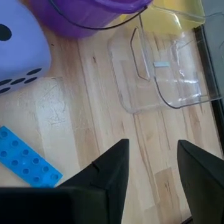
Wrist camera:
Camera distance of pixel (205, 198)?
About 7.0cm

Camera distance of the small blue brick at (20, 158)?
About 25.8cm

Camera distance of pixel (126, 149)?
About 9.3cm

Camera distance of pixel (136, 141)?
About 35.7cm

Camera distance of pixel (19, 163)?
About 25.6cm

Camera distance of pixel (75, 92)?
About 31.9cm

